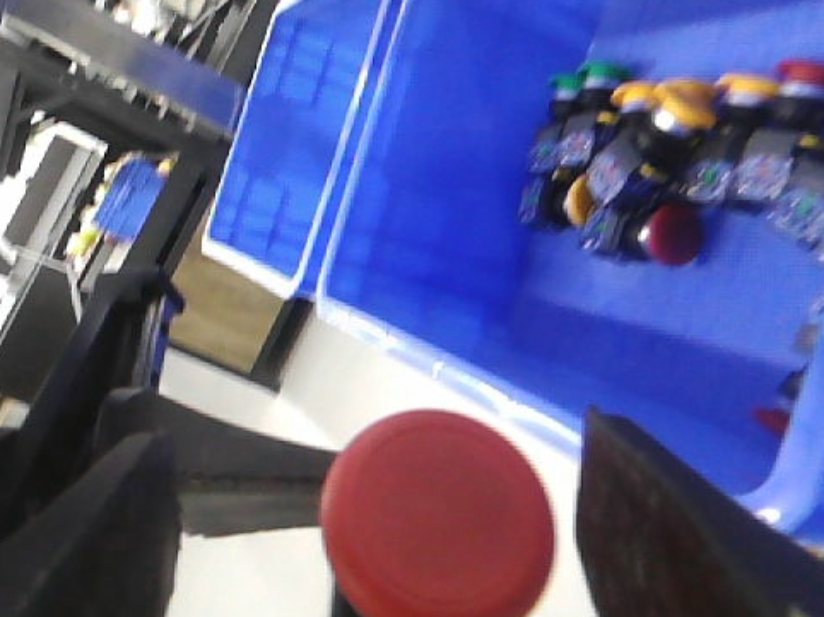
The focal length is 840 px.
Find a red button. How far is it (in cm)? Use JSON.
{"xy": [438, 523], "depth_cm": 13.4}
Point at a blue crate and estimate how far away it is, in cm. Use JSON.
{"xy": [332, 29], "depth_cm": 100.7}
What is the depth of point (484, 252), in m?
0.653
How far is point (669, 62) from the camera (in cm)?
58.5
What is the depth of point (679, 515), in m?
0.086
